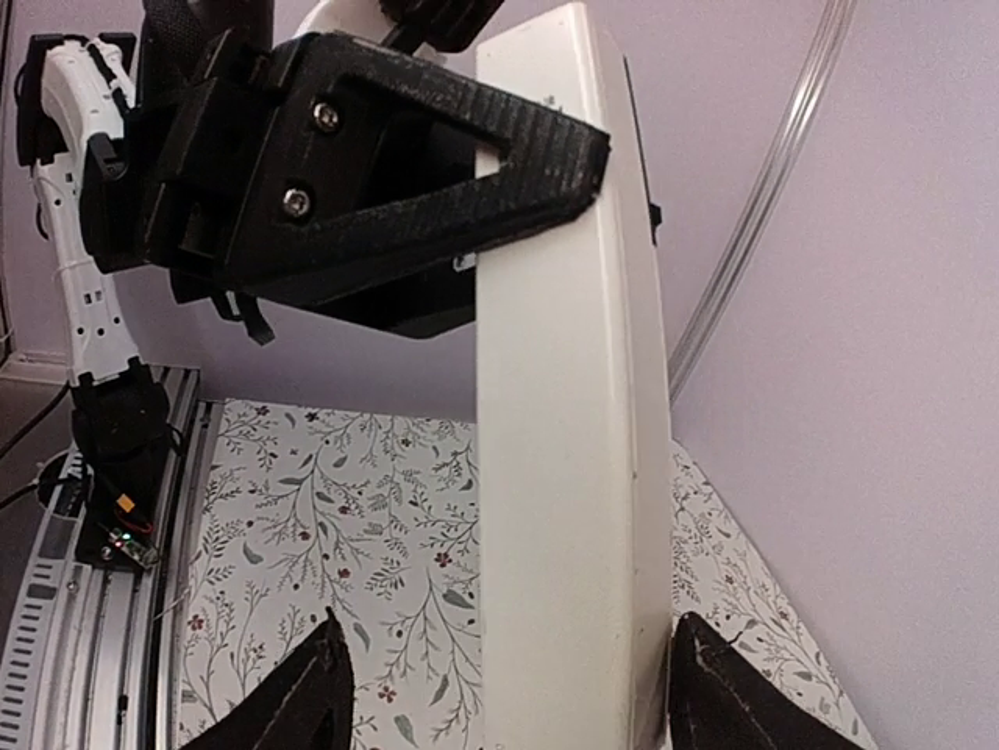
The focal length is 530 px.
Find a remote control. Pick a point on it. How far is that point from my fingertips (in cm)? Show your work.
Where the fingertips would meet: at (509, 644), depth ≈ 9.3 cm
Remote control: at (570, 453), depth ≈ 8.3 cm
Forward = object depth − fingertip depth = 8.3 − 9.3 = -1.0 cm
Right of the fingertips ≈ 0.9 cm
Down from the fingertips ≈ -3.9 cm
Total distance = √(forward² + right² + down²) = √((-1.0)² + 0.9² + (-3.9)²) = 4.1 cm
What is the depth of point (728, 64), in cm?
59.0
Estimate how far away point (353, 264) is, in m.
0.096
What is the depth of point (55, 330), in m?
0.515
